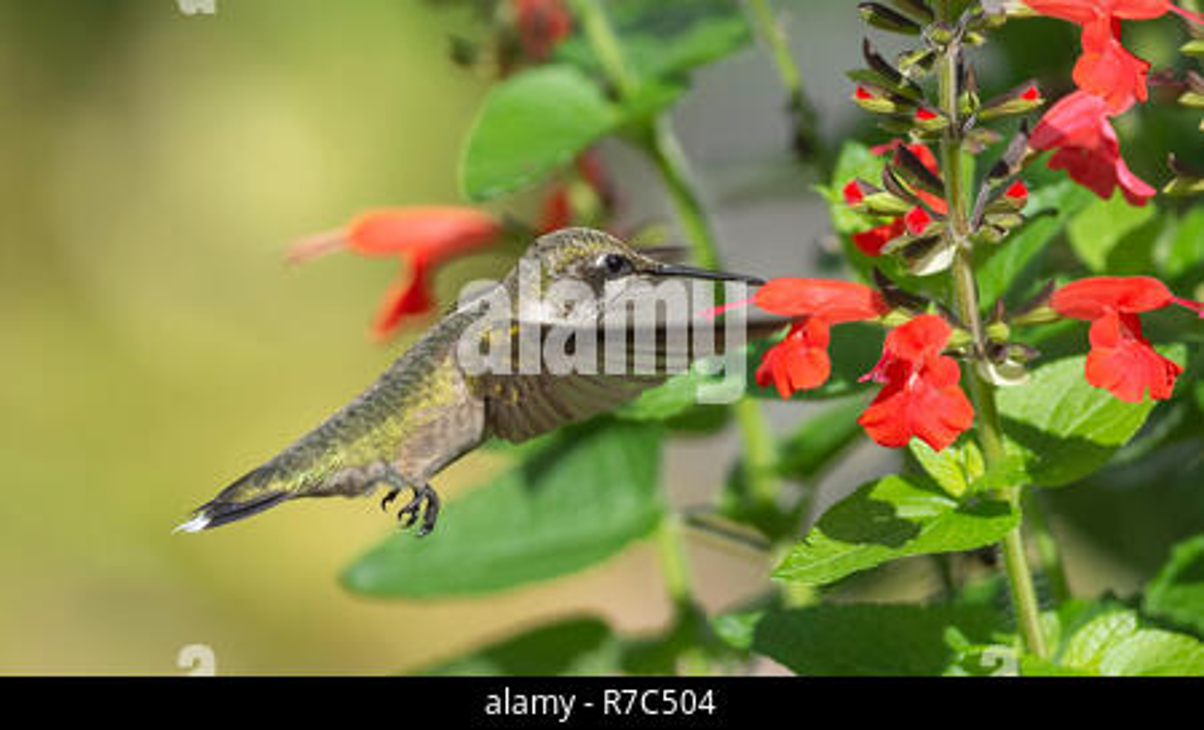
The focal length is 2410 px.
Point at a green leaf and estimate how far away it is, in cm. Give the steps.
Pixel: (528, 520)
Endpoints: (357, 592), (659, 461)
Apparent size = sqrt((659 - 357)^2 + (592 - 461)^2) = 329 px
Physical size ≈ 5.1 cm
Depth = focal length * physical size / apparent size = 2410 * 5.1 / 329 = 37.4 cm
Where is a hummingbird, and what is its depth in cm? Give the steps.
Pixel: (461, 394)
Endpoints: (177, 528), (750, 276)
Apparent size = sqrt((750 - 177)^2 + (528 - 276)^2) = 626 px
Physical size ≈ 8.0 cm
Depth = focal length * physical size / apparent size = 2410 * 8.0 / 626 = 30.8 cm
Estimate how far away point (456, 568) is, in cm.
36.9
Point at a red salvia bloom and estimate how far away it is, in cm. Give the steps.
Pixel: (410, 247)
Endpoints: (290, 260), (498, 231)
Apparent size = sqrt((498 - 290)^2 + (260 - 231)^2) = 210 px
Physical size ≈ 3.3 cm
Depth = focal length * physical size / apparent size = 2410 * 3.3 / 210 = 37.9 cm
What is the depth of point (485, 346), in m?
0.30
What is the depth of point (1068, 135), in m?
0.27
